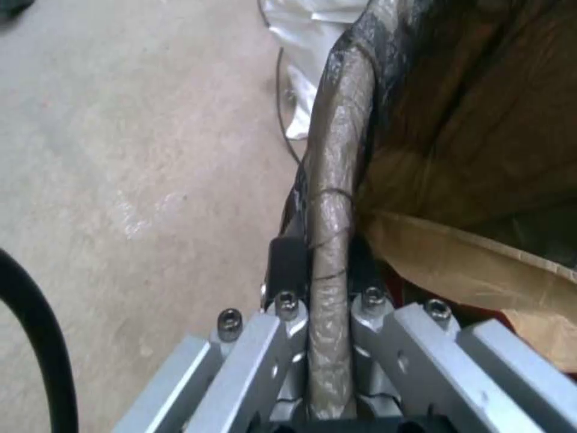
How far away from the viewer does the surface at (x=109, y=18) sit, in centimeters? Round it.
96
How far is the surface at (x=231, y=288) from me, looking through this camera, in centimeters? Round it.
52
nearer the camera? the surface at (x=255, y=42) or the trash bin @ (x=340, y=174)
trash bin @ (x=340, y=174)
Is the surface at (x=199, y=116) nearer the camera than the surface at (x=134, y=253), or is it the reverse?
surface at (x=134, y=253)
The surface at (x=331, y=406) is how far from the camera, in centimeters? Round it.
9
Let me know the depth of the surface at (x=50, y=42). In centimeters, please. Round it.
90
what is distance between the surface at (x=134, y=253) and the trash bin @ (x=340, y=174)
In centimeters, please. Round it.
54
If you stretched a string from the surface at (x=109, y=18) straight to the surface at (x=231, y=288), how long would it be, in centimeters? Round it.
88
